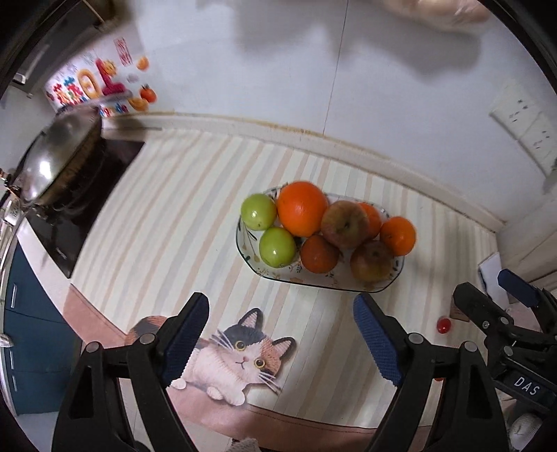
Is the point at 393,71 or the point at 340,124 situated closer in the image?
the point at 393,71

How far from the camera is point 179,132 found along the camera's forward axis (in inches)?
18.09

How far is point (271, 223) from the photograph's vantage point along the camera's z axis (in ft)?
1.009

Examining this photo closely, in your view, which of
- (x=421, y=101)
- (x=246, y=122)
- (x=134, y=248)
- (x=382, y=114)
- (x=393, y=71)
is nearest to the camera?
(x=393, y=71)

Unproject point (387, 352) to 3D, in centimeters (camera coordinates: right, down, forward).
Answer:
(4.5, 4.8, 7.1)

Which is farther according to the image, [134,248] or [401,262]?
[134,248]

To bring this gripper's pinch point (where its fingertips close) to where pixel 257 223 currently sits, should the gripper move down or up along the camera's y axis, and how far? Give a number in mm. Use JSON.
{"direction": "up", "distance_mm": 53}

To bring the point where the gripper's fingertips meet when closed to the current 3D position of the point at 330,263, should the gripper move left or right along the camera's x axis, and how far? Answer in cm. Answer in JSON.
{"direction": "right", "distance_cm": 7.0}

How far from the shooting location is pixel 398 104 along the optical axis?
0.262 metres

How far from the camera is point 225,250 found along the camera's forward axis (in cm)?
34.5

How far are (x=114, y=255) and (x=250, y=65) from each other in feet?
1.452

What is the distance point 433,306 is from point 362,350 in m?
0.164

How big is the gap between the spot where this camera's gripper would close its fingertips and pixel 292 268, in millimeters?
195

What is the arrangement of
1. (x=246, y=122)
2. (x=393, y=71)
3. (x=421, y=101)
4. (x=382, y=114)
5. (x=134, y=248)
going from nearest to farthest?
(x=393, y=71)
(x=421, y=101)
(x=382, y=114)
(x=134, y=248)
(x=246, y=122)

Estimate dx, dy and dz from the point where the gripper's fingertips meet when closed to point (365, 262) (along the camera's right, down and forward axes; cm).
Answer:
(11.9, 0.2, 14.9)

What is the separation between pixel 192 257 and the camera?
33.9 centimetres

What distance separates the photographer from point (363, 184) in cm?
40.1

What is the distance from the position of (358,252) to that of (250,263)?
0.516 feet

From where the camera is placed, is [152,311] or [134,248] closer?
[152,311]

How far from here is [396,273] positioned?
304 millimetres

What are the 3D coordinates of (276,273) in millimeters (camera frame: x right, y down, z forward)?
(-6, 55, 311)

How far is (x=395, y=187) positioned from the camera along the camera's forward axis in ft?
1.317

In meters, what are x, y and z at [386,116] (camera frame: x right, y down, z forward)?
(0.185, -0.207, 0.295)

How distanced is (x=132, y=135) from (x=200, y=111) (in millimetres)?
255

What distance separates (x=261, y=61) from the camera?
26.9 cm

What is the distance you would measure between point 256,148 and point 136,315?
40.9 centimetres

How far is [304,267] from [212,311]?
0.158 meters
